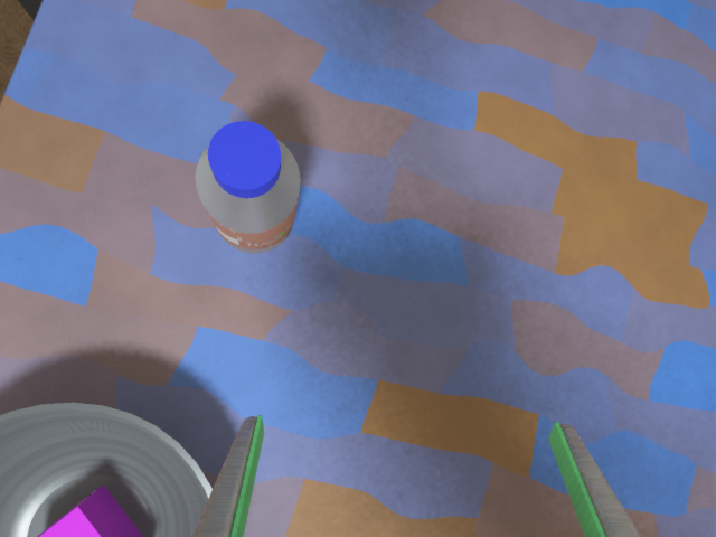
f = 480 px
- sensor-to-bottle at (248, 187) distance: 20.1cm
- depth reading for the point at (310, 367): 29.5cm
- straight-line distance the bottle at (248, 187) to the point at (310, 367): 13.5cm
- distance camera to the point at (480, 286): 32.1cm
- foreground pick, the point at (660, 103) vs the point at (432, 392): the point at (432, 392)
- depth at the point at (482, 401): 31.1cm
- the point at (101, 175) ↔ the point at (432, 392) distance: 24.3cm
